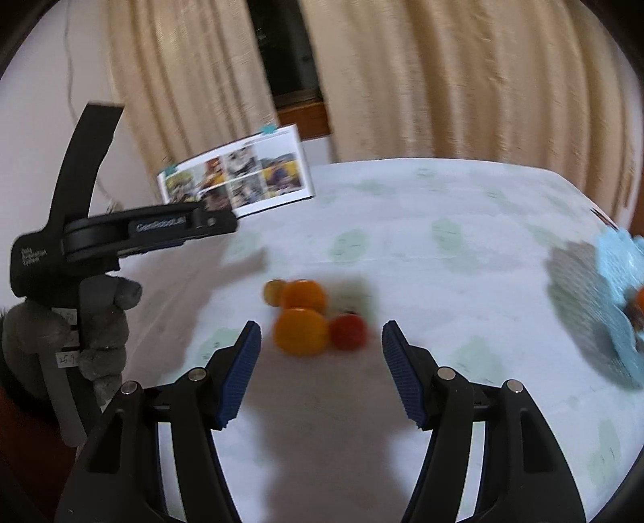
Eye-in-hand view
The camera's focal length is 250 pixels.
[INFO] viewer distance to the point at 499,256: 22.3 cm.
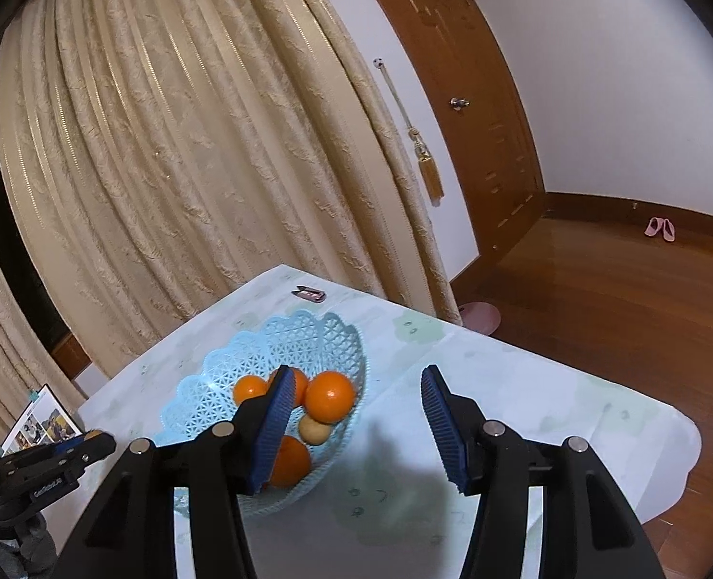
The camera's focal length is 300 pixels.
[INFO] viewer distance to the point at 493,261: 163.6 cm.
